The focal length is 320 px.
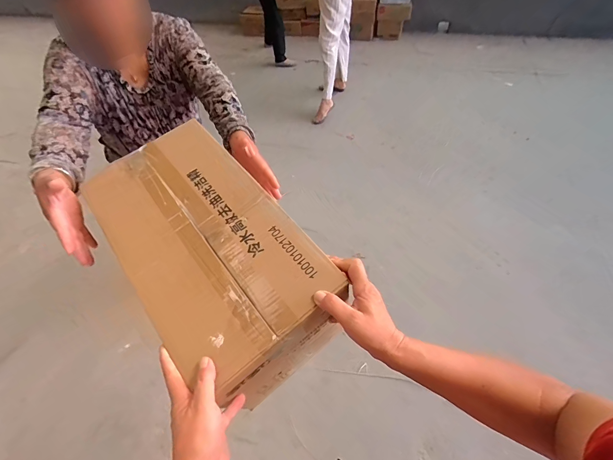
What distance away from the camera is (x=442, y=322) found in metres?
1.686

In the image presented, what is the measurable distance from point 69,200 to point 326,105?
222.9cm

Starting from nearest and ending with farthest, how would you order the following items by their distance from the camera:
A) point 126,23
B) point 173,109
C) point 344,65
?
point 126,23 → point 173,109 → point 344,65

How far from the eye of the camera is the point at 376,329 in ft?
1.256

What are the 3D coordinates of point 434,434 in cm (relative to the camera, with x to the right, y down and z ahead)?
(47.6, 76.2, 120.1)

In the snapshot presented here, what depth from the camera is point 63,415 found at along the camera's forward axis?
1345 millimetres

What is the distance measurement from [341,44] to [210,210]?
240.1 cm

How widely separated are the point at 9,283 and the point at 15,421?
0.906 m

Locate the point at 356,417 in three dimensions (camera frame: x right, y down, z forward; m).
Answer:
(0.197, 0.742, 1.280)

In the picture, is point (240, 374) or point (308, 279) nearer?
point (240, 374)

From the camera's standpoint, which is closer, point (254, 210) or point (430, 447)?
point (254, 210)

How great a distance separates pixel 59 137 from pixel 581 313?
174.6 cm

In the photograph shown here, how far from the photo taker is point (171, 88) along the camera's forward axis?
87.2cm

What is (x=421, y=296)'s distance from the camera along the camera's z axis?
169.9cm

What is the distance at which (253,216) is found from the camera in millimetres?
484

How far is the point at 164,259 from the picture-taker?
0.462 meters

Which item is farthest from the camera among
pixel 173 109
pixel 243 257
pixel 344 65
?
pixel 344 65

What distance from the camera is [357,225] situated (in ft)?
5.822

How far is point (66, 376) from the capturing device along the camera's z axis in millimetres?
1414

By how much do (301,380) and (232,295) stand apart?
3.497 ft

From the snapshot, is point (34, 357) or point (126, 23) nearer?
point (126, 23)

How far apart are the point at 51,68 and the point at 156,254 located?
22.24 inches

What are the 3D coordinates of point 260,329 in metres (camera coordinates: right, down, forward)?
(-0.057, 0.123, 0.400)
